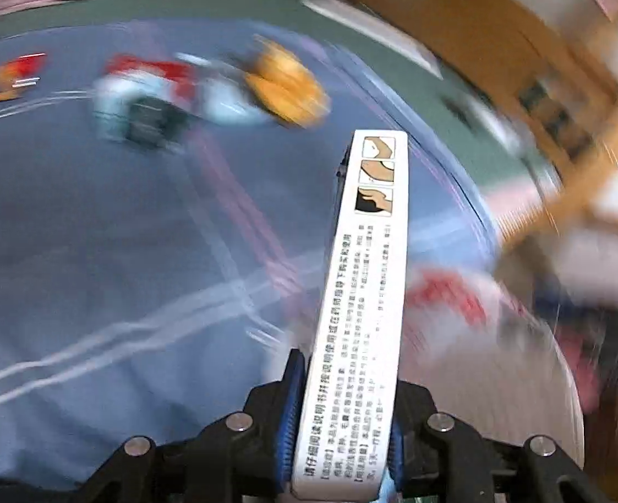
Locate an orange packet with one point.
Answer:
[288,85]

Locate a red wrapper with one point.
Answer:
[12,80]

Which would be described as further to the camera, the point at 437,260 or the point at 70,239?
the point at 437,260

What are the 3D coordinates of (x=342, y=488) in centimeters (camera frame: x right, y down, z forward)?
(0.8, 6.2, 7.2)

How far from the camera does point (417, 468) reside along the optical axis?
64mm

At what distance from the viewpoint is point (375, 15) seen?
1360 millimetres

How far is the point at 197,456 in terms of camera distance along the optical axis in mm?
64

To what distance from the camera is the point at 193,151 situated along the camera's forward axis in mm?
315

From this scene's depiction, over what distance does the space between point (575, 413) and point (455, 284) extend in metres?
0.19

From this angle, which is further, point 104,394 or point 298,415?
point 104,394

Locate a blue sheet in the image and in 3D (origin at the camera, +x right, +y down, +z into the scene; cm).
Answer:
(75, 250), at (-17.4, -0.4, 20.7)

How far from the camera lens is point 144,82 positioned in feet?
0.93

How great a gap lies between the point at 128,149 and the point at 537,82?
1.37 metres

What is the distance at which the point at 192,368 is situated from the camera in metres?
0.20

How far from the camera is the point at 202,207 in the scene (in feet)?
0.91

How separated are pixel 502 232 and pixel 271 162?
16.88 inches

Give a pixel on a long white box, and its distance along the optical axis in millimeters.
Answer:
(364, 306), 101 millimeters

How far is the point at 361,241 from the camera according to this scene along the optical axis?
11.4cm

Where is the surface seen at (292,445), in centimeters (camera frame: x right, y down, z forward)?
(-0.5, 5.2, 8.0)

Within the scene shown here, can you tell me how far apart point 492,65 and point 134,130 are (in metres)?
1.39

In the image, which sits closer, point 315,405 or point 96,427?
point 315,405
